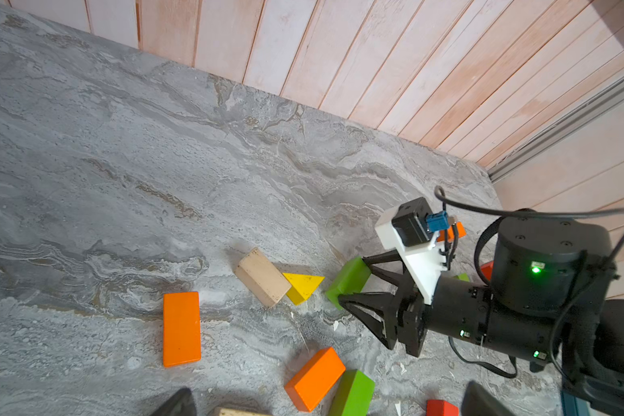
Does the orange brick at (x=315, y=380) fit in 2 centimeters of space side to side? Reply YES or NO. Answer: NO
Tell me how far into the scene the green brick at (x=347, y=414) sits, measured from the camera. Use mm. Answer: Along the camera's viewing axis, the green brick at (x=347, y=414) is 284 millimeters out.
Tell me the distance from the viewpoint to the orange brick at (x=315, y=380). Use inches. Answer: The orange brick at (x=315, y=380) appears at a camera distance of 11 inches.
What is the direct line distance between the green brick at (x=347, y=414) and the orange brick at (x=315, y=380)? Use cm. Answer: The estimated distance from the orange brick at (x=315, y=380) to the green brick at (x=347, y=414) is 5 centimeters.
